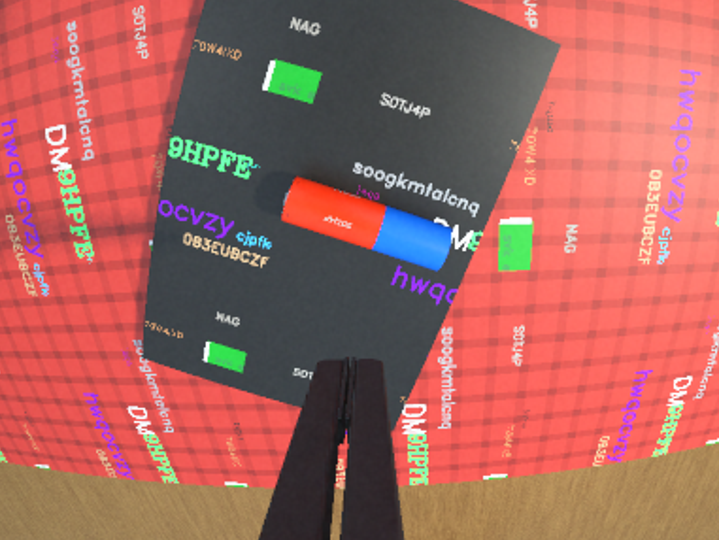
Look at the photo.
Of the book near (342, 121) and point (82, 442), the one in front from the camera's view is the book near (342, 121).
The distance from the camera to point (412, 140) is 18.8 cm.
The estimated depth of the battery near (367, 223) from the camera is 18.4 cm.
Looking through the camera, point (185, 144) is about 19.2 cm away.
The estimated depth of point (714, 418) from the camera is 25.7 cm.
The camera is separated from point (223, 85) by 18.2 cm.
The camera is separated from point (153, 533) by 154.9 cm.
